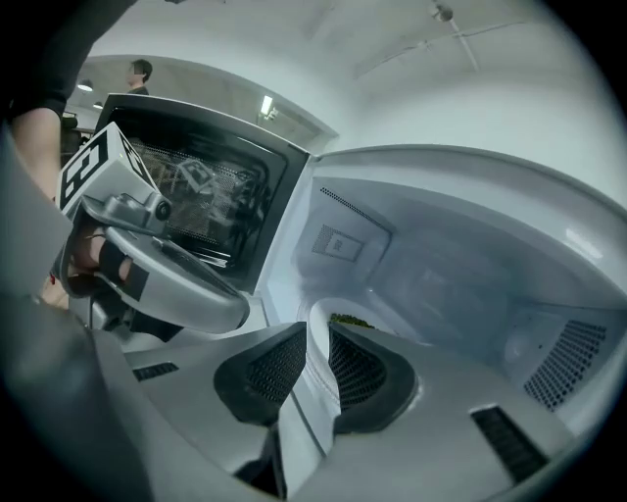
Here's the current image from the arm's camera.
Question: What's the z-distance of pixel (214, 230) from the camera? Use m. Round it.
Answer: 0.19 m

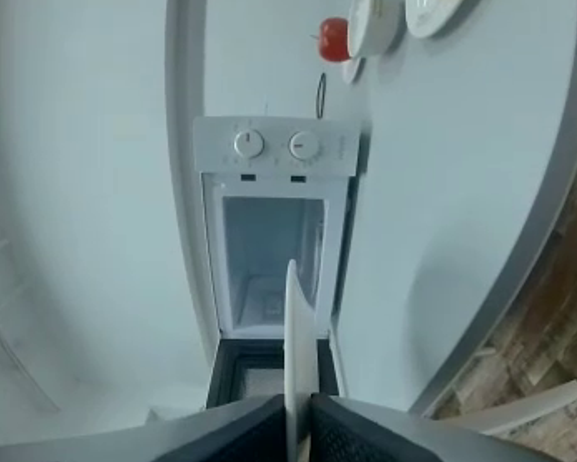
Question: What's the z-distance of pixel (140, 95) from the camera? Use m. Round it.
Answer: 1.20 m

